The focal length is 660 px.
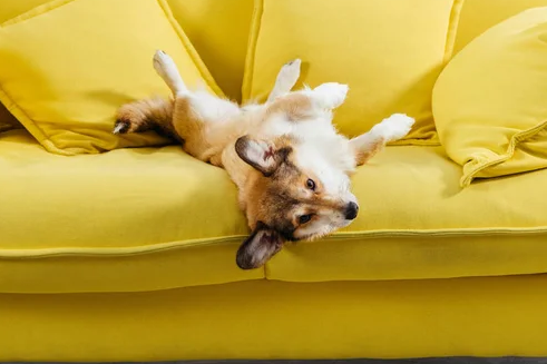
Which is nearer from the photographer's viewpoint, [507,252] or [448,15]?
[507,252]

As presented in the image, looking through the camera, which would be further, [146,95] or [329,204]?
[146,95]

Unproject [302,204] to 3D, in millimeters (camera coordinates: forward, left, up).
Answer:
(1536, -67, -51)

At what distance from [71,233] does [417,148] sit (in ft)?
3.24

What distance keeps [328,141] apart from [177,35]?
0.74 m

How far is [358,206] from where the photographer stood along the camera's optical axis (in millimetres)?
1456

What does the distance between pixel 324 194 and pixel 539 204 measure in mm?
475

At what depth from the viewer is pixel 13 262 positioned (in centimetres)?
148

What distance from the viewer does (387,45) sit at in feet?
6.64

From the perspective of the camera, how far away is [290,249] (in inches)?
58.1

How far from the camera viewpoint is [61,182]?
1.53 meters

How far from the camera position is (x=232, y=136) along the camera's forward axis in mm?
1837

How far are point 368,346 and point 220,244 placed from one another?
0.44 m

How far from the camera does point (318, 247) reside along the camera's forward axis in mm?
1472

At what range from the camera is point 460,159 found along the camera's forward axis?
160 centimetres

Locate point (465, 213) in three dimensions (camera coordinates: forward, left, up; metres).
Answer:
(1.45, -0.42, -0.07)

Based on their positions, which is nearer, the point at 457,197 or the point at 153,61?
the point at 457,197

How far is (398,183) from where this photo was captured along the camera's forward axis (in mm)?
1514

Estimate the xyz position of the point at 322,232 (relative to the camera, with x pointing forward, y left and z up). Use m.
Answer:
(1.47, -0.11, -0.11)

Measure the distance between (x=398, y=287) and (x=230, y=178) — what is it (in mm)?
474

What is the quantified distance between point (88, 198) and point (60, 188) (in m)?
0.08
